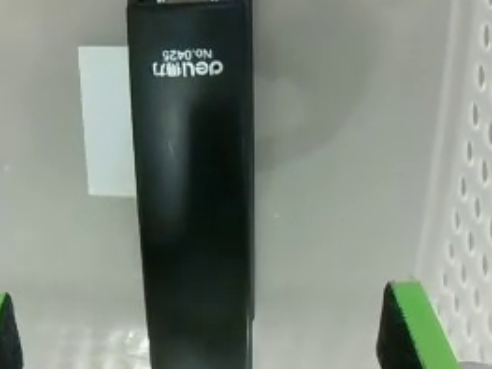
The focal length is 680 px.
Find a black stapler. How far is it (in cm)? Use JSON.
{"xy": [189, 190], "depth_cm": 15.8}
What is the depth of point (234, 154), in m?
0.156
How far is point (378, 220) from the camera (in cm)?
21.3
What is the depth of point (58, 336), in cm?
23.8
